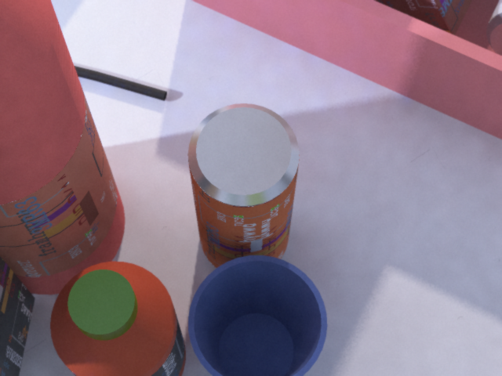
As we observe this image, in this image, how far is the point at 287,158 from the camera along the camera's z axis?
17.96 inches

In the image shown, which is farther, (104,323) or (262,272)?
(262,272)

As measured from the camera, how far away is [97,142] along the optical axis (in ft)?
1.565

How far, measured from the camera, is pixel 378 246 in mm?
581

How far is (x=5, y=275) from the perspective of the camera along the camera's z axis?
500mm

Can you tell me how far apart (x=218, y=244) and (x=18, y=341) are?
12.8 cm

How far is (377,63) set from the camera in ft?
1.957

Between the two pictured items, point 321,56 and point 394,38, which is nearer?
point 394,38

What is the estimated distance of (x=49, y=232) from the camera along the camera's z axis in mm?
475

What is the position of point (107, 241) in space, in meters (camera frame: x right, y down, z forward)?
(-0.081, 0.030, 0.550)

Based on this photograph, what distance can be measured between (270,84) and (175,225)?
0.364ft

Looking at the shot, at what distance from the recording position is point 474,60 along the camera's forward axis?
54.3cm

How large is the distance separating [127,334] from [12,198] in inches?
3.26

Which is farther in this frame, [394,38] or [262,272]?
[394,38]

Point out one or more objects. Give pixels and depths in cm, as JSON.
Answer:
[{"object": "can", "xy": [243, 182], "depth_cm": 45.2}]

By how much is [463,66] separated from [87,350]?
0.266 m

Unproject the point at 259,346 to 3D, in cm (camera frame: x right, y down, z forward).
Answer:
(0.5, 9.1, 55.6)

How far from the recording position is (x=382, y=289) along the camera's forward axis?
572 millimetres
